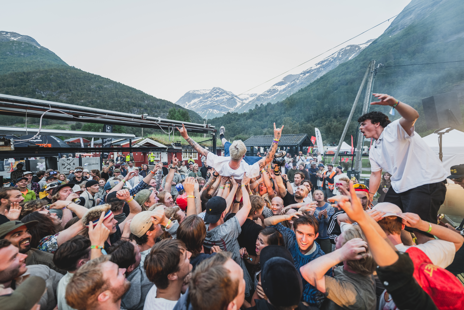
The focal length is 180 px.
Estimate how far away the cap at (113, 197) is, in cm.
195.0
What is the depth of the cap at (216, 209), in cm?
162.0
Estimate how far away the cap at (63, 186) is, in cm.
252.0
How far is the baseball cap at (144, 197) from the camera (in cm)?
188.0
